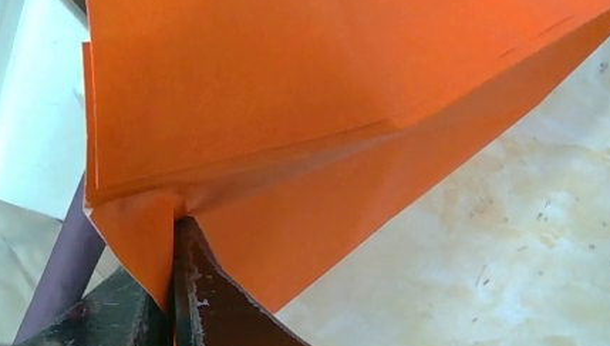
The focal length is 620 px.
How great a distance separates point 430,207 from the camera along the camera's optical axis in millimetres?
329

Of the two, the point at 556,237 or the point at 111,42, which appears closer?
the point at 111,42

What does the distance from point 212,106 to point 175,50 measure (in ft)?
0.036

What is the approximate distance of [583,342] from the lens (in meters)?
0.308

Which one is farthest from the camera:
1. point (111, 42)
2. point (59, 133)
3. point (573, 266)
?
point (573, 266)

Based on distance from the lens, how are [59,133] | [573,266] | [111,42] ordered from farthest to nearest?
[573,266]
[59,133]
[111,42]

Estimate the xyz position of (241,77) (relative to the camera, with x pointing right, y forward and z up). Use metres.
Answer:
(-0.011, 0.106, 0.017)

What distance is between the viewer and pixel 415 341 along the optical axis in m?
0.315

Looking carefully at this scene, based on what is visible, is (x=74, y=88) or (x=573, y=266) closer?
(x=74, y=88)

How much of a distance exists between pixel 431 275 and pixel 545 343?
56mm

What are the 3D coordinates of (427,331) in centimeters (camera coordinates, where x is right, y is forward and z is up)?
(5.6, 31.6, -7.6)

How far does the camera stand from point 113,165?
3.61 inches

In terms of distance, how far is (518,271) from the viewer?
31.8cm

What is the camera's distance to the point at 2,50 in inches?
4.34

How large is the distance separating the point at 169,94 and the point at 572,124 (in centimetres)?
28.0

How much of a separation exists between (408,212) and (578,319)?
0.087m

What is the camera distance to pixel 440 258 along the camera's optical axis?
0.323 m

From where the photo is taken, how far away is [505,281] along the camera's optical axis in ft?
1.043

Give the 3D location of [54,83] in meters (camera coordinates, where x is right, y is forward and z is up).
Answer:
(-0.045, 0.104, 0.016)

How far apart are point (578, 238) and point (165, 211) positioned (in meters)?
0.263

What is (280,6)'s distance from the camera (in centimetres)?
11.4

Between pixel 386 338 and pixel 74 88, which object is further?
pixel 386 338
